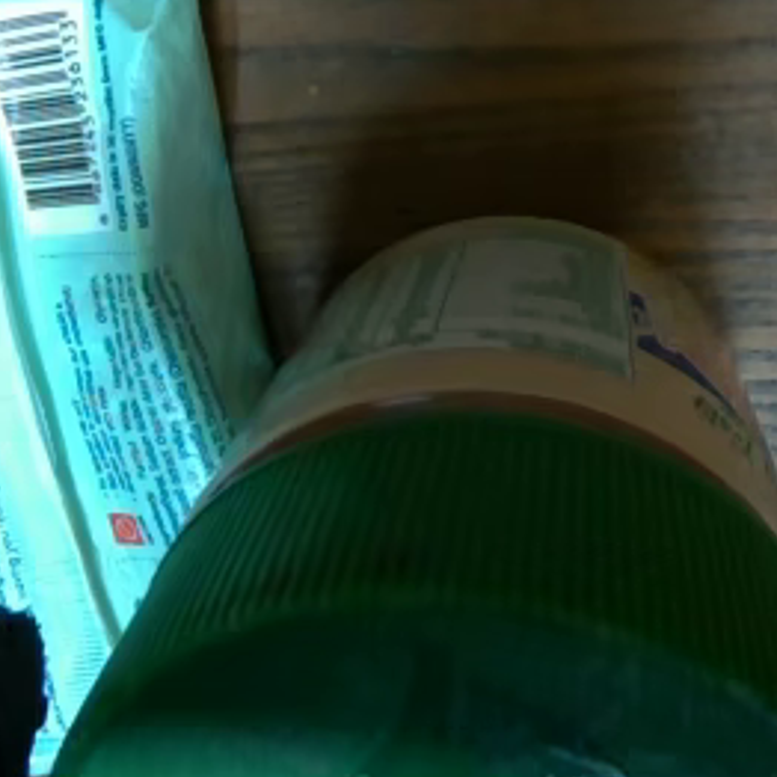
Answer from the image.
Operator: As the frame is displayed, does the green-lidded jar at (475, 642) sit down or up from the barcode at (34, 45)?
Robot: down
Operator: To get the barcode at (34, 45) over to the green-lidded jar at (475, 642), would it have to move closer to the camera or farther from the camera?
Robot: closer
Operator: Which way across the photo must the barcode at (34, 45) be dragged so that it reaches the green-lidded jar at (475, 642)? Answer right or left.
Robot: right
